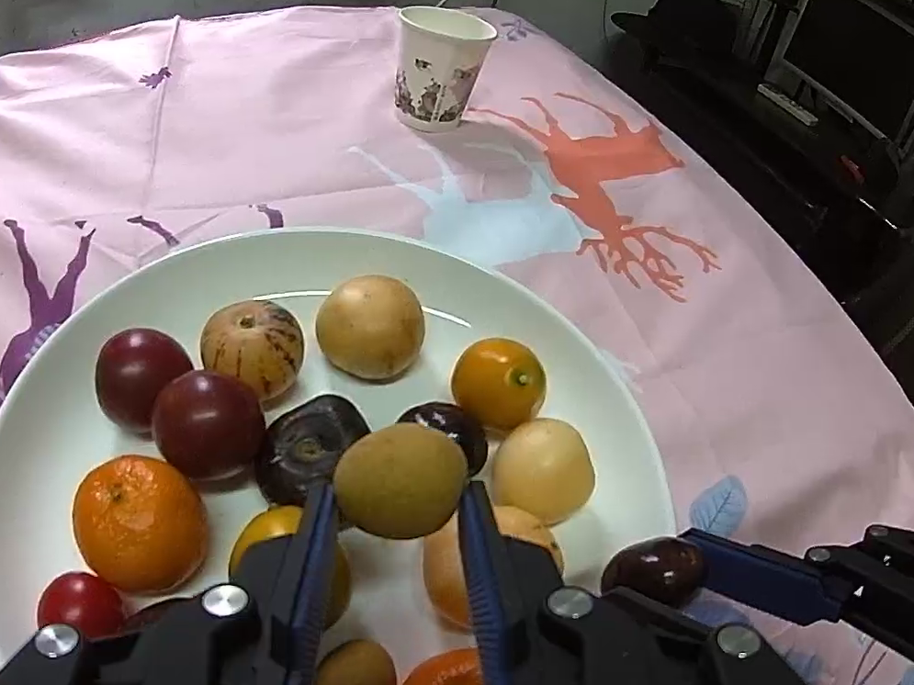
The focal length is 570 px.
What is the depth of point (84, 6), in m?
0.779
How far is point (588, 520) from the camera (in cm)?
20.7
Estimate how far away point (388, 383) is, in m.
0.243
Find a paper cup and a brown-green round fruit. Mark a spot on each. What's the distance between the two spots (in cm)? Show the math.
Paper cup: pixel (443, 44), depth ≈ 34.4 cm
Brown-green round fruit: pixel (397, 483), depth ≈ 11.3 cm
Difference in the image plane ≈ 23.8 cm
Depth difference = 34.4 − 11.3 = 23.1 cm
Straight-line distance = √(difference in the image plane² + depth difference²) = √(23.8² + 23.1²) = 33.2 cm
